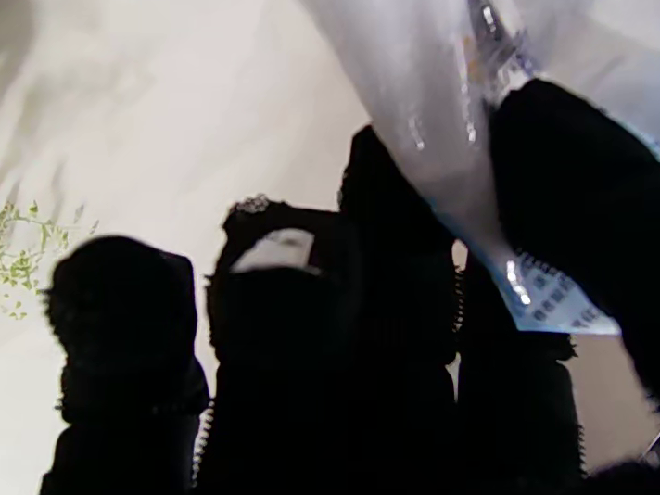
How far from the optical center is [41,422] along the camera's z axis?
2.007 feet

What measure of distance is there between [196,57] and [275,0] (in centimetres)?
11.5

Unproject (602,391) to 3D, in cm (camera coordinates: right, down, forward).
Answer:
(44.2, 23.5, 78.5)

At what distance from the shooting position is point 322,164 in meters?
0.639

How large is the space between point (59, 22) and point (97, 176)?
0.159 metres

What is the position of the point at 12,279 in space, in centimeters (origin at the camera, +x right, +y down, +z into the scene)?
(-32.9, 3.2, 57.4)

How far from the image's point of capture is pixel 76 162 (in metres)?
0.570

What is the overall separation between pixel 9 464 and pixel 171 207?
331 mm

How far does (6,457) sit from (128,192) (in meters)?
0.319

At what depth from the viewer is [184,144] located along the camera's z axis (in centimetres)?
59.7

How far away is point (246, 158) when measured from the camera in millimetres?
618

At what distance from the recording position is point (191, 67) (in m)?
0.583

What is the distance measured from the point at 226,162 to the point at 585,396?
650mm

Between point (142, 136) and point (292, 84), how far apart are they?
7.06 inches

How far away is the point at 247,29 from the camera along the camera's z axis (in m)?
0.591

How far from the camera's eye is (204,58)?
58.6cm

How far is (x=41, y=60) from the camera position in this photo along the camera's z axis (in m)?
0.542

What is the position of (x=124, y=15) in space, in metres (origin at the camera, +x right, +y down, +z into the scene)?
(-0.215, -0.247, 0.556)
